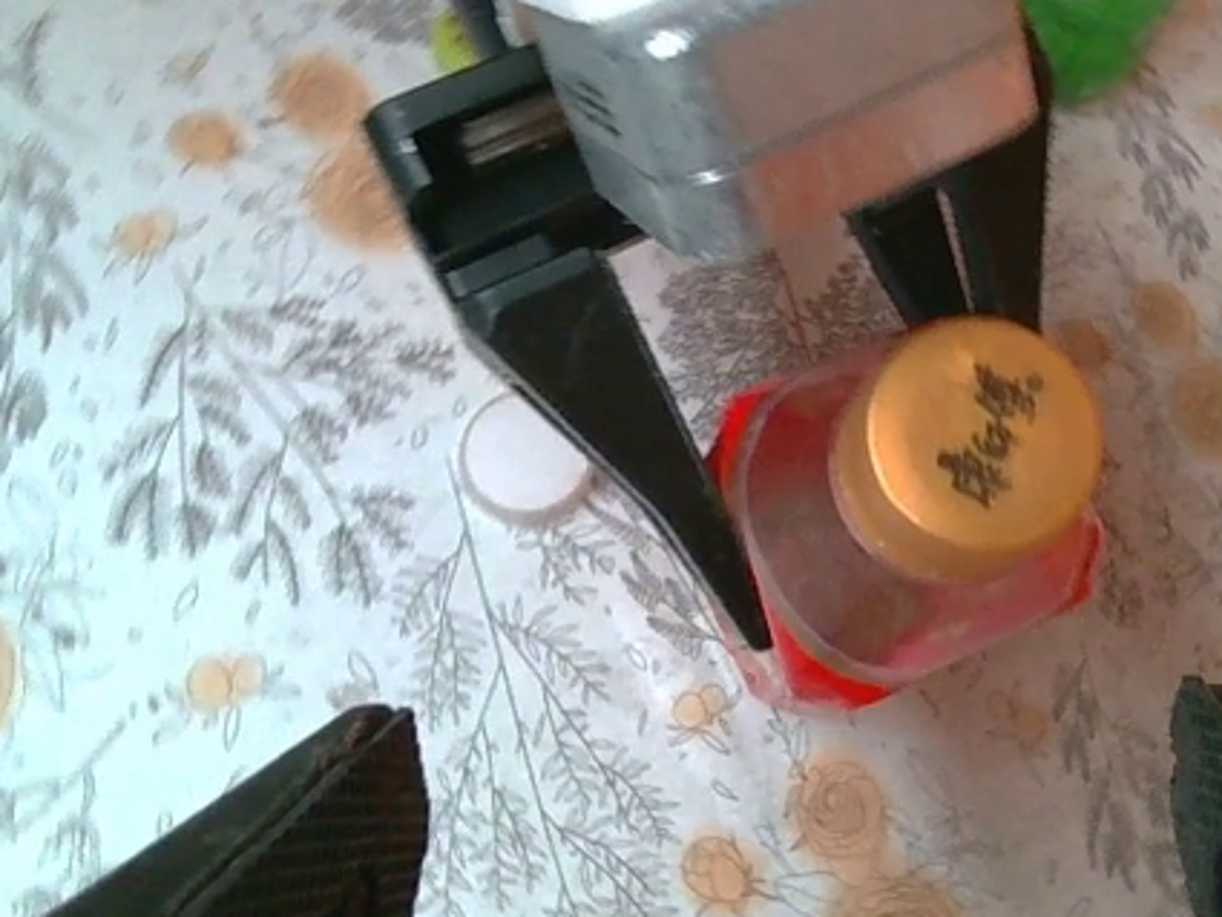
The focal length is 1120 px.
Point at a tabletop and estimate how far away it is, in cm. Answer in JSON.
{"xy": [139, 389], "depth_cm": 32.0}
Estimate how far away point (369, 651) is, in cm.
31.0
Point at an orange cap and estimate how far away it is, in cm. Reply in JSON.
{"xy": [967, 415], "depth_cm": 12.9}
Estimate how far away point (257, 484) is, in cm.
31.9
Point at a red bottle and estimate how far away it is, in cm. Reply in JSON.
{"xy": [818, 536], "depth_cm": 17.0}
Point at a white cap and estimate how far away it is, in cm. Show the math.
Pixel: (533, 458)
Edges: (469, 424), (567, 513)
Size in pixels = √((567 − 469)² + (513 − 424)²) = 132 px
Real size ≈ 4.0 cm
Distance from the camera = focal length × real size / size in pixels = 1120 × 4.0 / 132 = 33.9 cm
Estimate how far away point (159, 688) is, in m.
0.294
